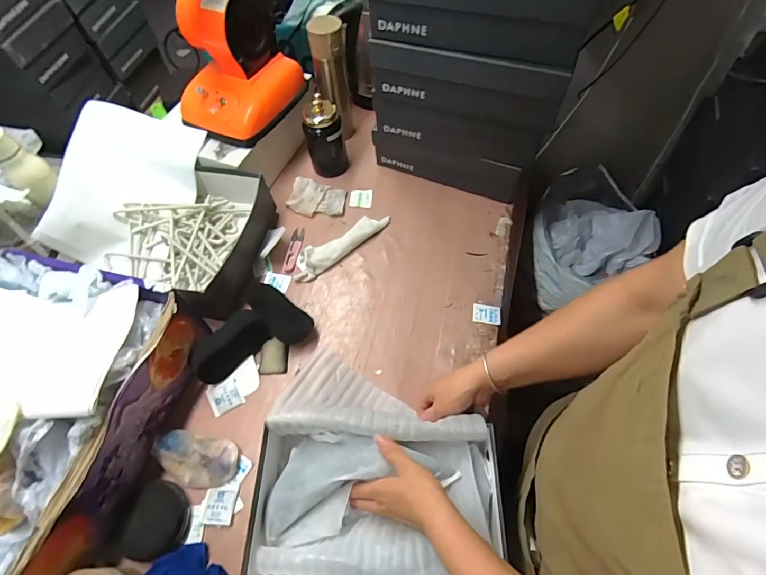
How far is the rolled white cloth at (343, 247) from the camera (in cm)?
77.7
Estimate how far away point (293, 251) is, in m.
0.78
